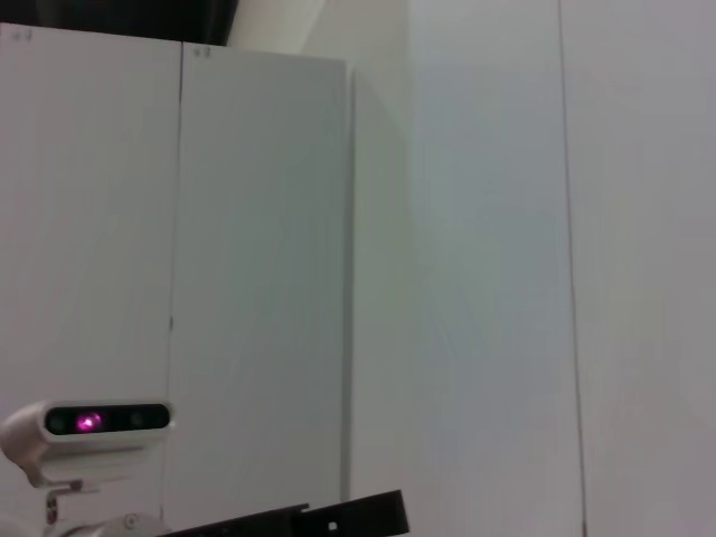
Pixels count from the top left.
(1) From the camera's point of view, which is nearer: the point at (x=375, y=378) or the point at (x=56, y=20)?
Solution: point at (x=375, y=378)
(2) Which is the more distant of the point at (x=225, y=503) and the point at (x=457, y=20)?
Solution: point at (x=225, y=503)
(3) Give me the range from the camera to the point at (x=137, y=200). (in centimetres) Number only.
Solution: 109.5
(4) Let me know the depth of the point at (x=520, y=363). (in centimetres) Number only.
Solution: 65.8
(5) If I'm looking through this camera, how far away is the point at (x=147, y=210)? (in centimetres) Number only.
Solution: 109.7
